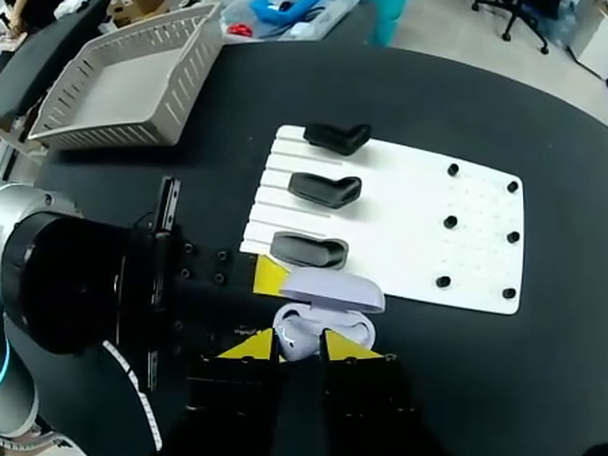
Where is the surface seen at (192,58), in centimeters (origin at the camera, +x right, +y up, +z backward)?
(-15.1, 22.8, -31.3)

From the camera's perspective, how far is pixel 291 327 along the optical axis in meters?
0.120

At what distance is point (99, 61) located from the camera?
412 mm

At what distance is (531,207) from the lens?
0.861 feet

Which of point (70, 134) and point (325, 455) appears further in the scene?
point (70, 134)

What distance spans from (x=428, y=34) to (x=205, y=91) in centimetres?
167.6

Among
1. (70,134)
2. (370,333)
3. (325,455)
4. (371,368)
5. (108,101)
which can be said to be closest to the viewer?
(371,368)

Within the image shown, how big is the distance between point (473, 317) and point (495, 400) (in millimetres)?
104

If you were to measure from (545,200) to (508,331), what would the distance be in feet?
0.560

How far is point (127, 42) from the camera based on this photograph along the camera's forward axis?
1.251ft

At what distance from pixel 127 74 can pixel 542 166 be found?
0.702 metres

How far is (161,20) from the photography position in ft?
1.132

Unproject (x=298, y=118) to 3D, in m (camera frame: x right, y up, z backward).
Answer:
(-0.006, 0.133, -0.327)

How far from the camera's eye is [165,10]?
5.546 feet

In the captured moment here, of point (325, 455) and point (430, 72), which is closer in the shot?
point (325, 455)

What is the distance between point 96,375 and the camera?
0.862 ft

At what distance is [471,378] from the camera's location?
0.225 metres

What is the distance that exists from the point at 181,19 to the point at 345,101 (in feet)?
1.045

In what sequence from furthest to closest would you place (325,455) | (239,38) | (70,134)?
1. (239,38)
2. (70,134)
3. (325,455)

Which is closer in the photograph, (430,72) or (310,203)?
(310,203)

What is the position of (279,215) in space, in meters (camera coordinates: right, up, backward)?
(-0.024, 0.013, -0.285)

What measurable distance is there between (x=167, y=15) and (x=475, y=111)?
0.500 metres

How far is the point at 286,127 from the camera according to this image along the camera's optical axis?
31.4cm
